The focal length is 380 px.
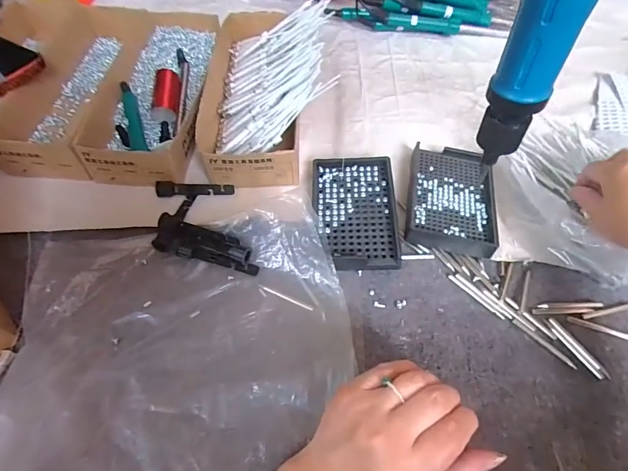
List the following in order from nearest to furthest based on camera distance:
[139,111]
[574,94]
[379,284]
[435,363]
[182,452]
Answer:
1. [182,452]
2. [435,363]
3. [379,284]
4. [139,111]
5. [574,94]

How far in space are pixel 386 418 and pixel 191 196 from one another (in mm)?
317

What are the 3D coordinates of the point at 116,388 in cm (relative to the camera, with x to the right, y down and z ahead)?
(-16.2, 12.6, 31.1)

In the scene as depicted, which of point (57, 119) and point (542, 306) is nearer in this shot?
point (542, 306)

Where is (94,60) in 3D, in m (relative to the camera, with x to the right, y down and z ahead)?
(-0.325, -0.260, 0.562)

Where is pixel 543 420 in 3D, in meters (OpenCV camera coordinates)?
(0.187, 0.150, 0.308)

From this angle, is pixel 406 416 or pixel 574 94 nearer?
pixel 406 416

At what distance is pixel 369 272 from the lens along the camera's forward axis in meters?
0.382

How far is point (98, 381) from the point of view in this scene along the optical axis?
31.1cm

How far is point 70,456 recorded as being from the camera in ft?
0.927

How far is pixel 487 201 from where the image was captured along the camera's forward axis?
1.372 ft

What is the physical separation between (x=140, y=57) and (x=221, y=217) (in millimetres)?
302

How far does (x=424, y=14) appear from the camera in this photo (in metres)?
0.618

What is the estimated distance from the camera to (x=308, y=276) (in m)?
0.369

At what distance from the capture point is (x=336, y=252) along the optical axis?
0.380 m

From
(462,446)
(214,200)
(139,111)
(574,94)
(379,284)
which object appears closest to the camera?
(462,446)

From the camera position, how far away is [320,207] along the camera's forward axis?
0.411 metres

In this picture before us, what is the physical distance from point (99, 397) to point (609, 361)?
0.435m

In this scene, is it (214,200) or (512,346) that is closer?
(512,346)

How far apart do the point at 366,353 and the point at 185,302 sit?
0.571ft

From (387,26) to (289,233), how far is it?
453mm

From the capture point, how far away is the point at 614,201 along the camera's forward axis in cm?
32.4

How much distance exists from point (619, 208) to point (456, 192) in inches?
5.78
